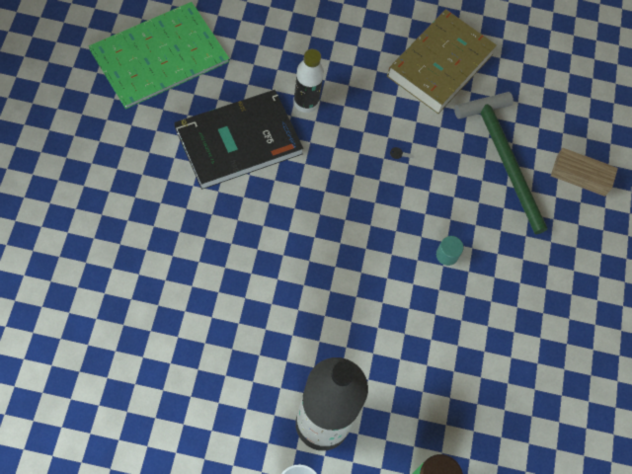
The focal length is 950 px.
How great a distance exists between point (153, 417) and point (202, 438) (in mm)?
88

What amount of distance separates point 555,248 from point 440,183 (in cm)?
23.8

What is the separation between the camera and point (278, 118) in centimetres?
174.6

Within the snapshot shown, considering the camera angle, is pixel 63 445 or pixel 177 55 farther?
pixel 177 55

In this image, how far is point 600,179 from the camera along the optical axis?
1.738m

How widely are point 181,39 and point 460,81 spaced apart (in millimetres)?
539

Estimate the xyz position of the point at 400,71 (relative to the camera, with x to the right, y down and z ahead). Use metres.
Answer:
(0.160, -0.314, 1.796)

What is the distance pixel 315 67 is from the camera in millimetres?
1665

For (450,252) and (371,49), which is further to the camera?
(371,49)

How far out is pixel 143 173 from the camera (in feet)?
5.580

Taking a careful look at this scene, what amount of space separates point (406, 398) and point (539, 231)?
39.9cm

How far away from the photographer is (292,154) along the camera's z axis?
5.676ft

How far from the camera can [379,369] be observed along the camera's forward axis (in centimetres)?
159.1

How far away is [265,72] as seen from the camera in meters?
1.809

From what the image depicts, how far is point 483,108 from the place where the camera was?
179.1 centimetres

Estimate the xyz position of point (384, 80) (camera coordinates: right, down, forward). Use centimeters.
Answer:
(13.2, -30.2, 182.5)

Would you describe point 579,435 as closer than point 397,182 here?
Yes
